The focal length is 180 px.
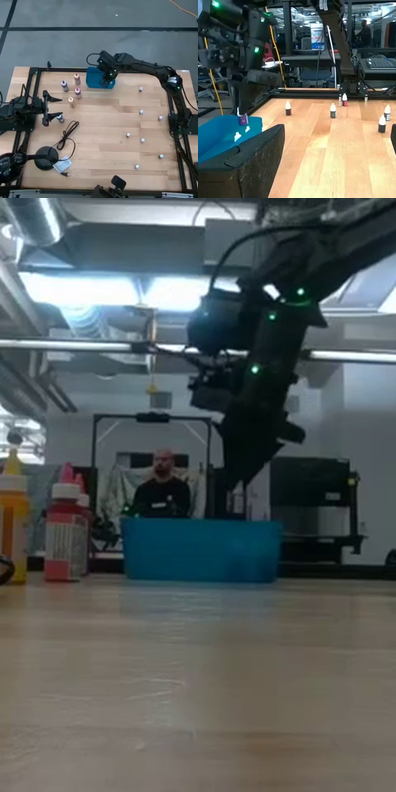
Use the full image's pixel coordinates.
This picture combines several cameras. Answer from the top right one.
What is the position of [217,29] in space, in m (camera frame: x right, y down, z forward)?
(-0.134, -0.119, 0.327)

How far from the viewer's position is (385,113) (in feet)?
1.697

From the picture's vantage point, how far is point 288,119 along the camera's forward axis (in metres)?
0.591

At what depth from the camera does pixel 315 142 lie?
44.5cm

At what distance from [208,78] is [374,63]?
3105 mm

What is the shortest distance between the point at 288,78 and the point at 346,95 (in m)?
1.621

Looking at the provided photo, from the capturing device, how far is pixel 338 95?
73.5 centimetres

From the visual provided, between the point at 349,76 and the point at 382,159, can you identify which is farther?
the point at 349,76

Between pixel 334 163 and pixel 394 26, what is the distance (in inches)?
112.31

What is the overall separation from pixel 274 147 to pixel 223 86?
3.436m

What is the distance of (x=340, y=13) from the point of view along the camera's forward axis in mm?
537

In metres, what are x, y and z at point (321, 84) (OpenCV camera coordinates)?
(0.323, -0.196, 2.300)

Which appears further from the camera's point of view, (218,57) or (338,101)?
(338,101)

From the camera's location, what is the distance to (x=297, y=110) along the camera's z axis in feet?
2.160

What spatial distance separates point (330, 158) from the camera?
1.244 ft

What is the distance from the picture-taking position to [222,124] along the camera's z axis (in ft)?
1.607

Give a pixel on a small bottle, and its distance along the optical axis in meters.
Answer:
[243,119], 0.411 meters

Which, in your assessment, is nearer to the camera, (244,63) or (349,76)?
(244,63)
